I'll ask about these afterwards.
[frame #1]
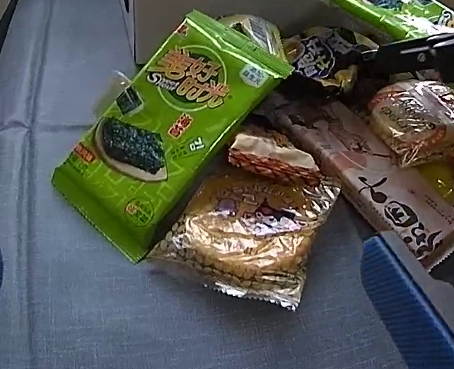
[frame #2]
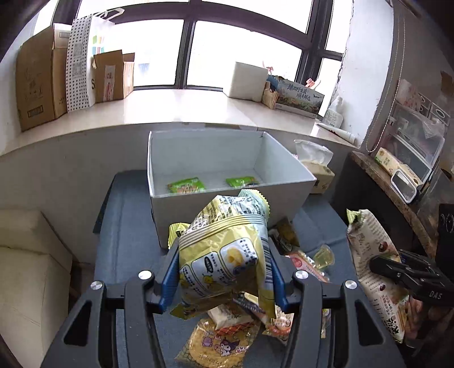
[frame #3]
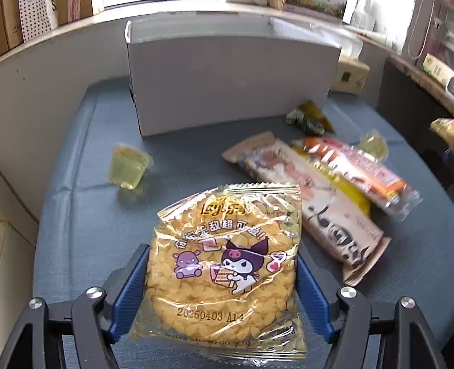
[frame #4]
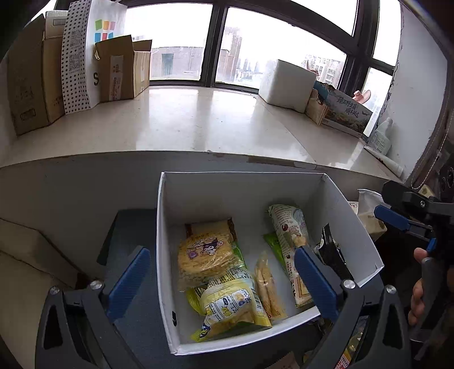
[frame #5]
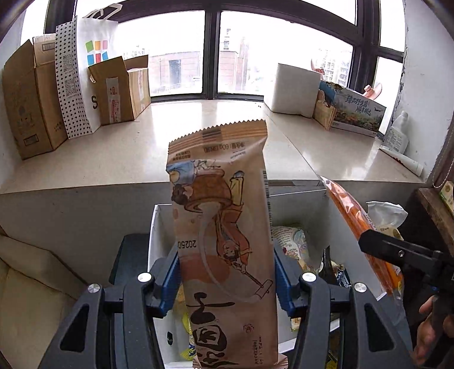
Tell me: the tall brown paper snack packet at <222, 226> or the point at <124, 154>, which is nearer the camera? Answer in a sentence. That's the tall brown paper snack packet at <222, 226>.
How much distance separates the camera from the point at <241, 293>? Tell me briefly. Roughly 0.088 m.
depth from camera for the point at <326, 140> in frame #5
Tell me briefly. Approximately 0.446 m.
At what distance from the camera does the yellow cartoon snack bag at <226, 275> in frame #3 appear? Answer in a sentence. Its depth is about 0.097 m.
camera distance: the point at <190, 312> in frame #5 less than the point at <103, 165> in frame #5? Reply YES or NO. YES
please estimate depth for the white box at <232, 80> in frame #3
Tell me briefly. 0.247 m.
